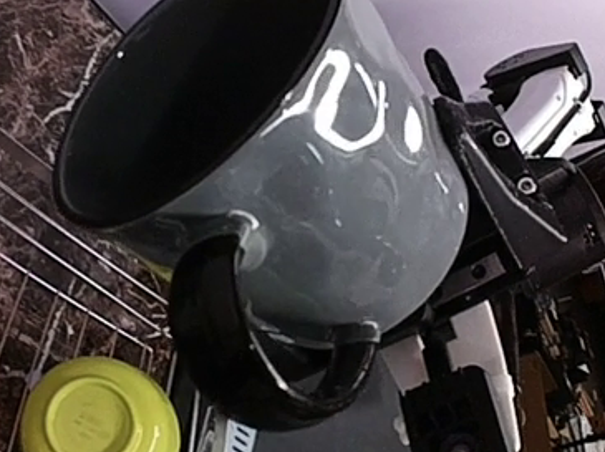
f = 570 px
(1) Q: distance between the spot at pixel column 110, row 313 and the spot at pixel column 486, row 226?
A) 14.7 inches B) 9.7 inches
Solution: A) 14.7 inches
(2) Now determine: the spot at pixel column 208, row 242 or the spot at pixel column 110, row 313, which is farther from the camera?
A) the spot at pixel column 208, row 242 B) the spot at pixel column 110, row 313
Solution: B) the spot at pixel column 110, row 313
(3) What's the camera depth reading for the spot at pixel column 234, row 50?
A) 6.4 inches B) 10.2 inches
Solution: A) 6.4 inches
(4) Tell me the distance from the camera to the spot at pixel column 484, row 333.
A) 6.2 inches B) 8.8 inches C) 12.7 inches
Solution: B) 8.8 inches
